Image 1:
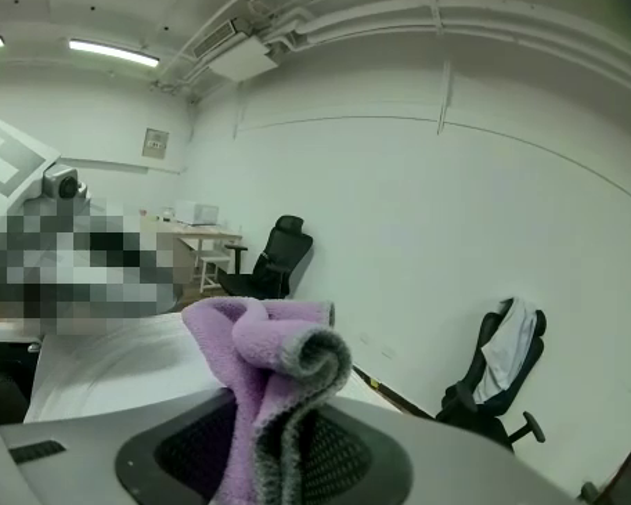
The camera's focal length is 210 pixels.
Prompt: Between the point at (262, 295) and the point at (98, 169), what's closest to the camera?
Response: the point at (262, 295)

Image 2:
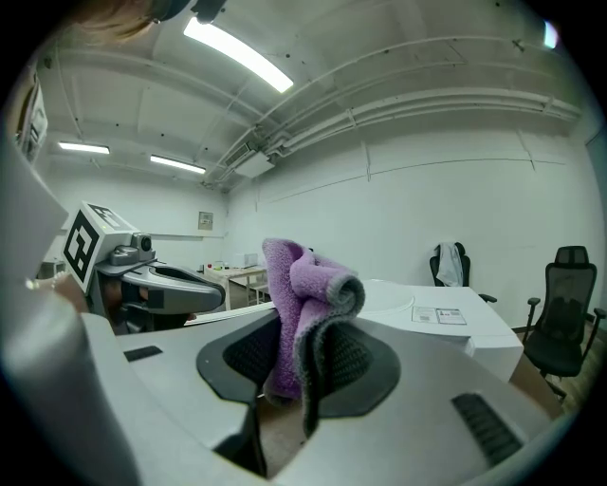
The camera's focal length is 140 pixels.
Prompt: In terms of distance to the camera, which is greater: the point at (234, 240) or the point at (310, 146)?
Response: the point at (234, 240)

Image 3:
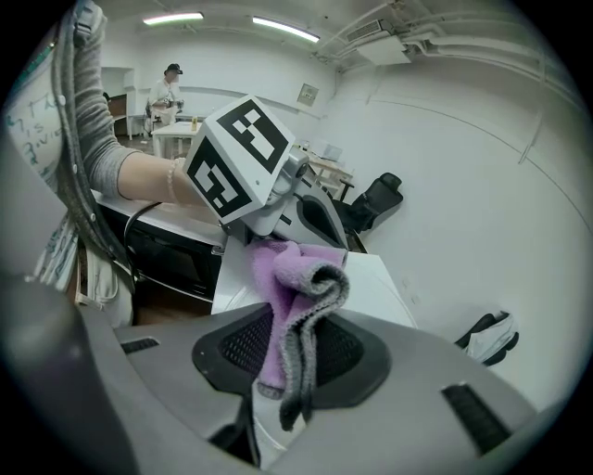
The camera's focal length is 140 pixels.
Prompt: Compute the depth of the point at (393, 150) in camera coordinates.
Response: approx. 155 centimeters

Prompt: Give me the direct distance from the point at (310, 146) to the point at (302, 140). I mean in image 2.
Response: approx. 57 centimeters

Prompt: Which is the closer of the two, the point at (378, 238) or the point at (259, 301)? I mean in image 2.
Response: the point at (378, 238)

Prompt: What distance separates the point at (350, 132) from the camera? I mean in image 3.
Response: approx. 233 centimeters

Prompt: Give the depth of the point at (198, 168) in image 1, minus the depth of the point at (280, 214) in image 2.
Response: 54 centimeters

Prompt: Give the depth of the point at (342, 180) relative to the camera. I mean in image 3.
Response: approx. 174 centimeters

